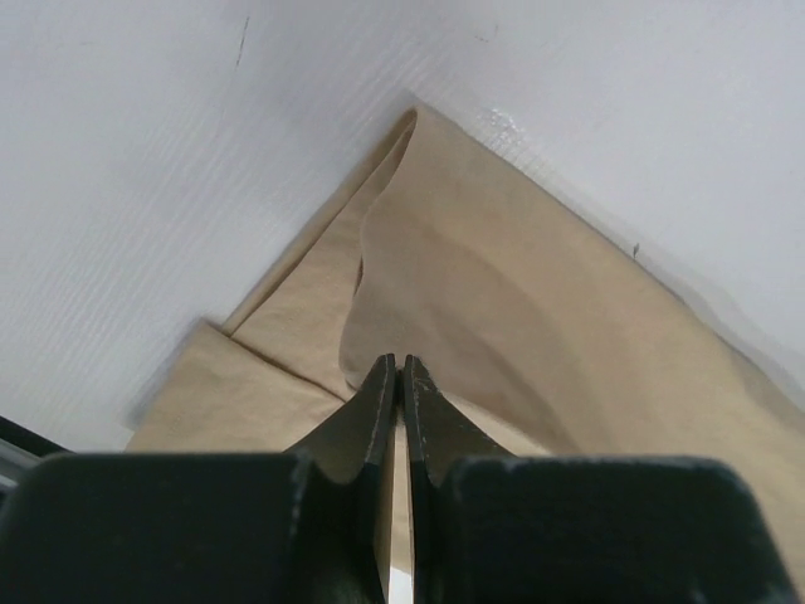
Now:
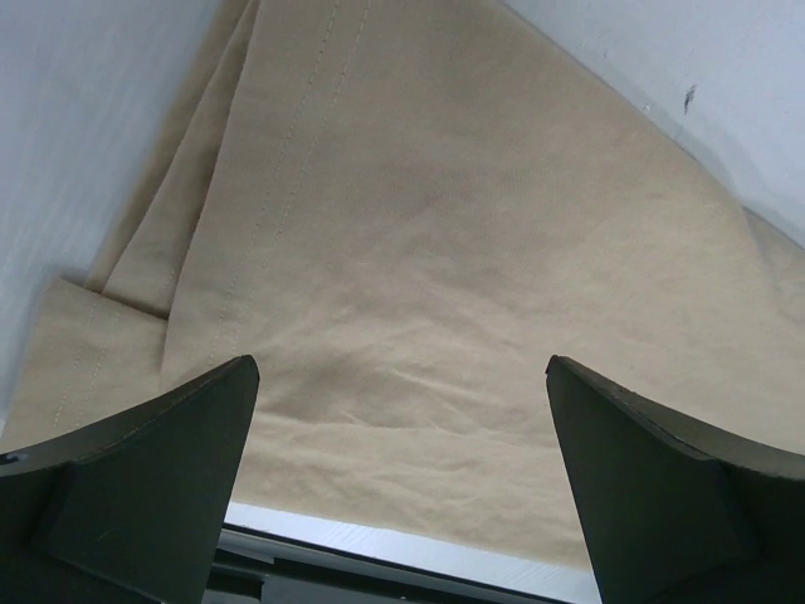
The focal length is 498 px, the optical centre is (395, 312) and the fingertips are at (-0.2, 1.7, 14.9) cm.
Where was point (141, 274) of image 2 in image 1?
[261, 328]
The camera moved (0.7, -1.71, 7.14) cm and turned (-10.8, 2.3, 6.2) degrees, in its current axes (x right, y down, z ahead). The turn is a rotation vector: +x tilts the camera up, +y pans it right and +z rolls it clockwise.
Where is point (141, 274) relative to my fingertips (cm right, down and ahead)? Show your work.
In image 1: (261, 328)
Lens distortion: small
Without the rotation = (261, 328) rotated by (10.8, -2.3, -6.2) degrees = (235, 249)
Disparity in x = 235 − 141 = 94 px
Pixels from centre = 235 − 395 = -160 px
Depth = (focal length × move right − pixels from centre × move ahead) ÷ disparity = (498 × 0.7 − (-160) × 7.14) ÷ 94 = (348.6 − (-1142.4)) ÷ 94 = 1491 ÷ 94 = 15.9 cm
Right of the camera = (x − centre x) × depth ÷ focal length = (141 − 395) × 15.9 ÷ 498 = -8.1 cm
Down from the camera = (y − centre y) × depth ÷ focal length = (274 − 312) × 15.9 ÷ 498 = -1.2 cm
From the fingertips = (right, down, depth) − fingertips = (-8.1, -1.2, 15.9) − (-0.2, 1.7, 14.9) = (-7.9, -2.9, 1.0) cm
Between the fingers? no
